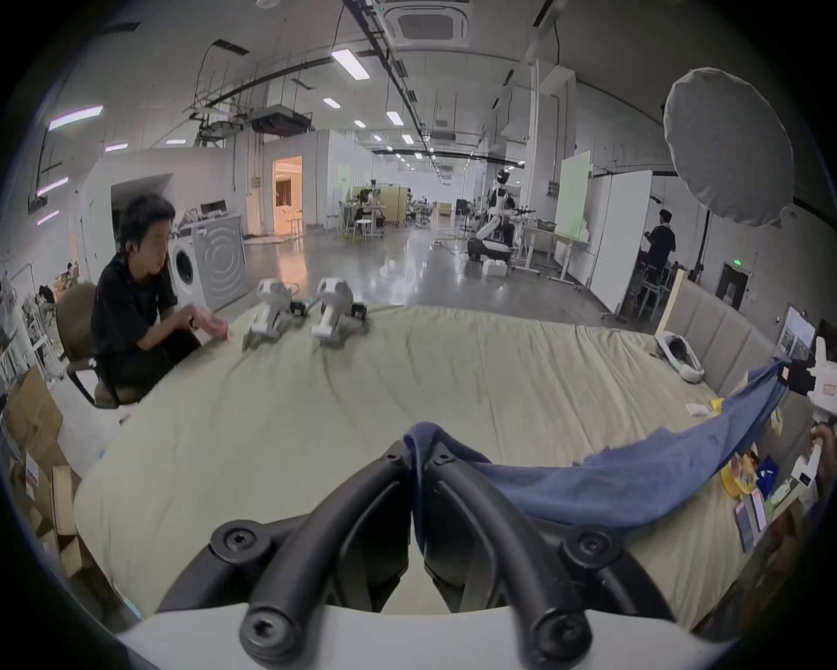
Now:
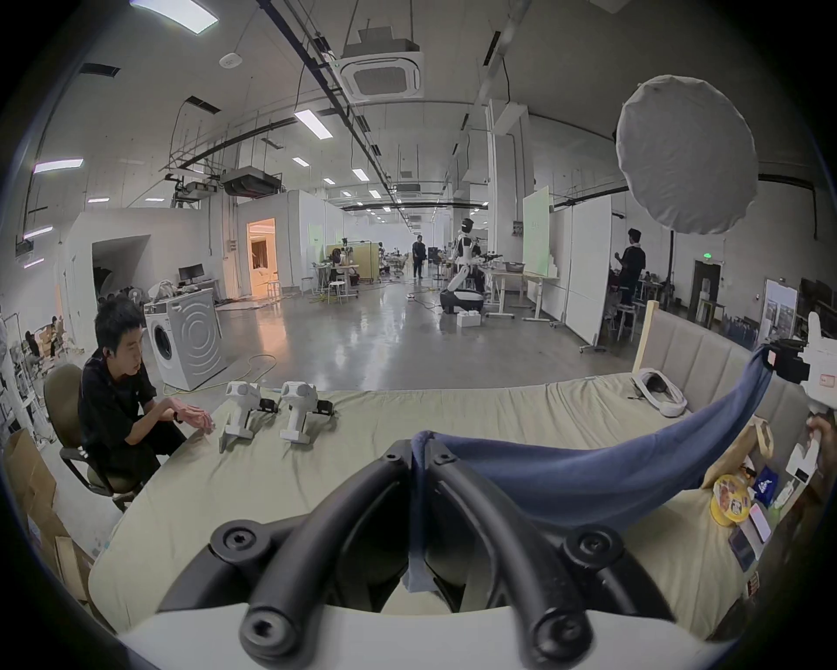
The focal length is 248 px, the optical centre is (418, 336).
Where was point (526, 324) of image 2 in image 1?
[551, 283]
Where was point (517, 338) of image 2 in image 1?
[541, 294]
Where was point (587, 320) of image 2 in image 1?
[612, 289]
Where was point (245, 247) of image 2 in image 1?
[269, 185]
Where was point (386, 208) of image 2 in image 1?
[418, 155]
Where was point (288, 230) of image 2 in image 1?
[316, 169]
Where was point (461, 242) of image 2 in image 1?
[496, 192]
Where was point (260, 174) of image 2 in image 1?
[289, 113]
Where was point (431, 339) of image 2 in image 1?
[455, 283]
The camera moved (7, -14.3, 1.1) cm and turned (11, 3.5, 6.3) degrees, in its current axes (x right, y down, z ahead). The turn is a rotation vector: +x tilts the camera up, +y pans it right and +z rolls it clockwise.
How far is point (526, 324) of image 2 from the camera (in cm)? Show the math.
Same point in image 1: (551, 283)
Lens distortion: too large to triangulate
Depth by eye ≈ 353.4 cm
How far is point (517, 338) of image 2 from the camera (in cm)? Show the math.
Same point in image 1: (541, 294)
Lens distortion: too large to triangulate
Depth by eye ≈ 295.1 cm
